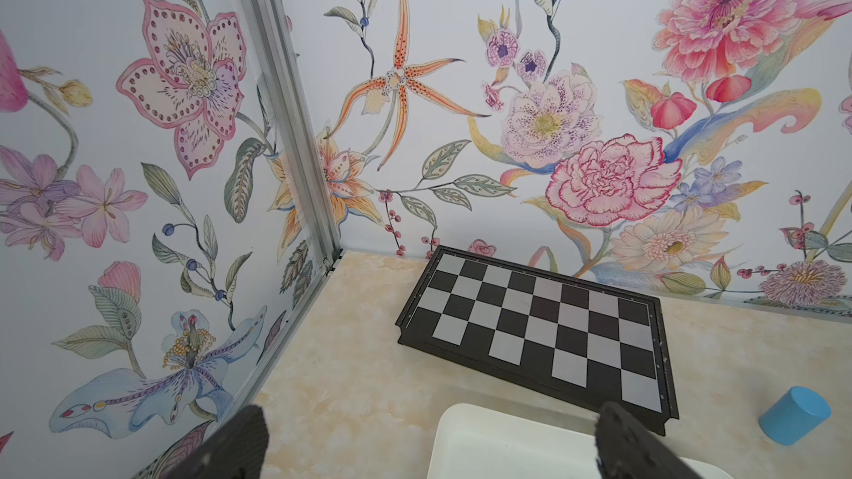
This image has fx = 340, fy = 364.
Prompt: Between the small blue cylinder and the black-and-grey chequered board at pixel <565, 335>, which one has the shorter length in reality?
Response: The small blue cylinder

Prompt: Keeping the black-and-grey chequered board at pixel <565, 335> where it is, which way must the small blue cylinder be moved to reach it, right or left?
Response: Left

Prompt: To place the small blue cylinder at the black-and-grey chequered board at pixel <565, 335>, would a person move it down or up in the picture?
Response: Up

